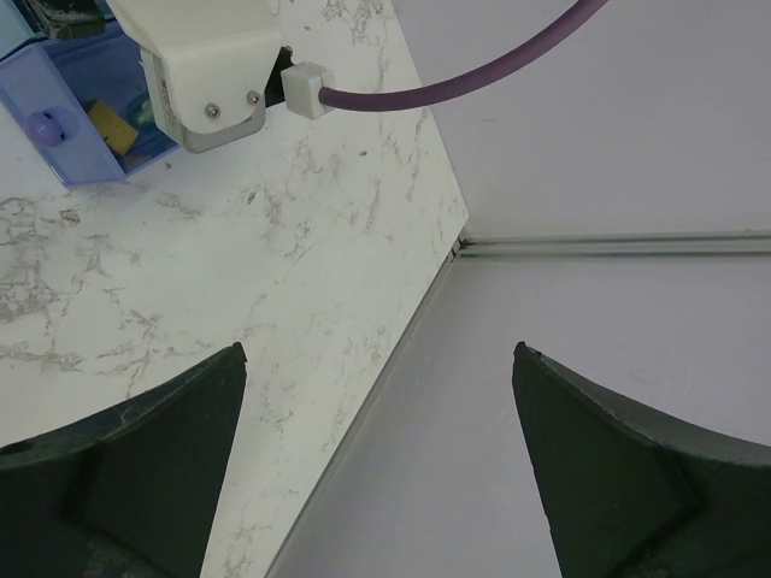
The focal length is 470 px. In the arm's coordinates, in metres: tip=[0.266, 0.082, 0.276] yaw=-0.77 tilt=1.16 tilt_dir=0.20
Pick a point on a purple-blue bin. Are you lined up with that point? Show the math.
Purple-blue bin: at (52, 77)
Where the gripper would land if lowered straight down: (58, 320)
Gap right in the picture ≈ -0.027 m
Gap up in the picture ≈ 0.130 m
Picture right, in the arm's axes = (cos(yaw), sin(yaw)) = (cos(-0.77), sin(-0.77)) = (0.718, -0.696)
Picture up, in the arm's axes = (-sin(yaw), cos(yaw)) = (0.696, 0.718)
Move = gap right * picture right + gap up * picture up = -0.027 * (0.718, -0.696) + 0.130 * (0.696, 0.718) = (0.071, 0.112) m
New position = tip + move = (0.266, 0.082) + (0.071, 0.112) = (0.337, 0.194) m
Distance to move = sqrt(0.071^2 + 0.112^2) = 0.133 m
Lined up (within 0.02 m)? 0.133 >= 0.02, so no
